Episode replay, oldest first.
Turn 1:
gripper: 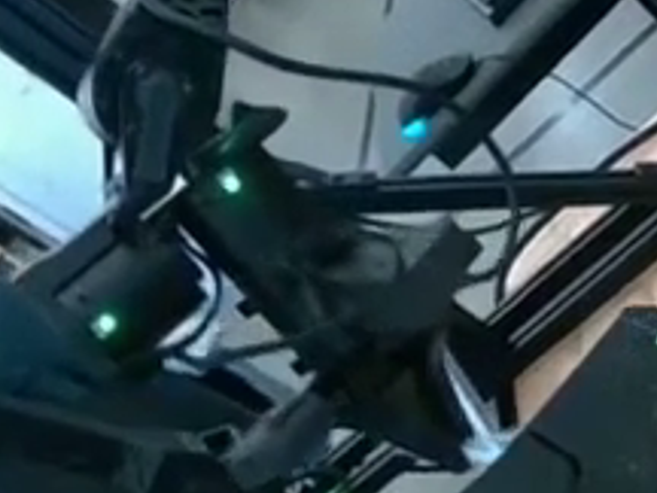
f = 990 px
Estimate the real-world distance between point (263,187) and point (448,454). 17.3 cm.
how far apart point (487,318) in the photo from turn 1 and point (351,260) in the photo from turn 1 35.9 cm.
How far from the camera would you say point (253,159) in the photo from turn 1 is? 50.4 cm.
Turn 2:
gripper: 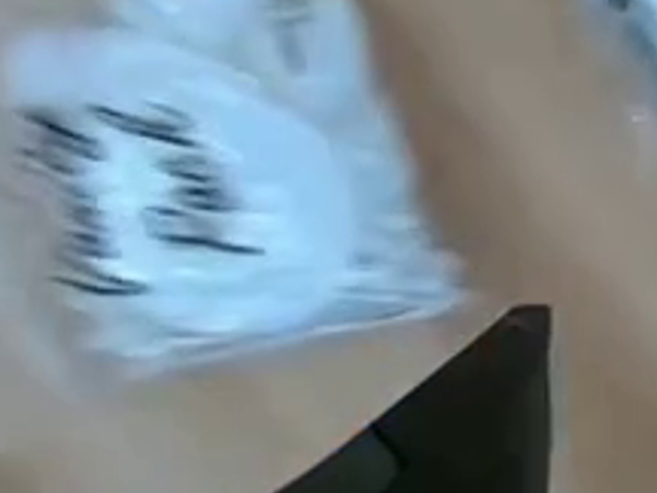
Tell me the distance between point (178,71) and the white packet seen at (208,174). 2.0 cm.
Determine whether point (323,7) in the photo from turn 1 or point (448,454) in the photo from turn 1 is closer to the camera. Point (448,454) in the photo from turn 1.
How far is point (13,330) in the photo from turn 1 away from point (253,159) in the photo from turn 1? 142.5 cm.
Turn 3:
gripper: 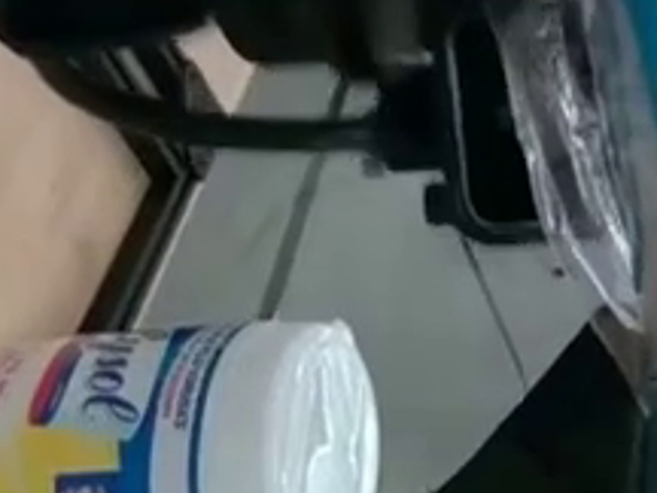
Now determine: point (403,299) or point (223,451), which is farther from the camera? Point (403,299).
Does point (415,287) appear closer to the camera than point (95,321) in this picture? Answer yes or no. No.
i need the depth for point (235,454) 39.1 cm.
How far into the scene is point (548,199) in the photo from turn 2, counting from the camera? 21.2 cm.
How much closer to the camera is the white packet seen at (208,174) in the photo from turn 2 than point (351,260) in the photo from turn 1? 29.9 cm.
